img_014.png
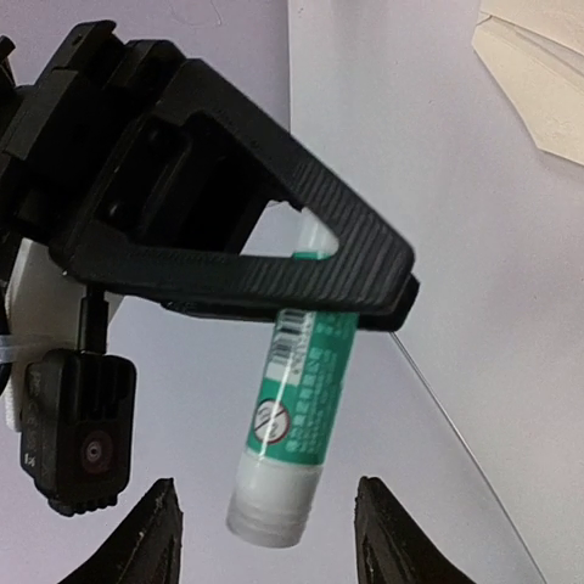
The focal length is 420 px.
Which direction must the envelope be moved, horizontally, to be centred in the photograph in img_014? left
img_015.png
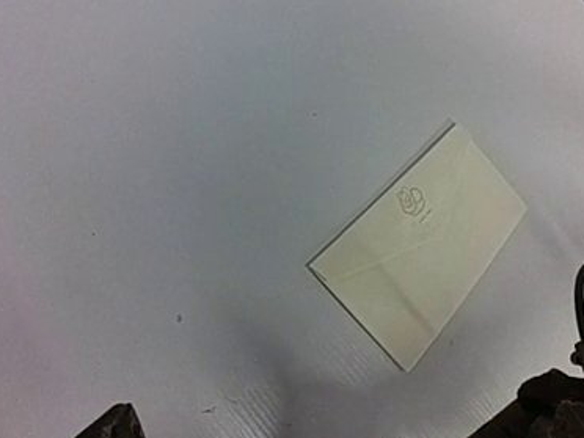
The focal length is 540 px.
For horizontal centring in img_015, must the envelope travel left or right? left
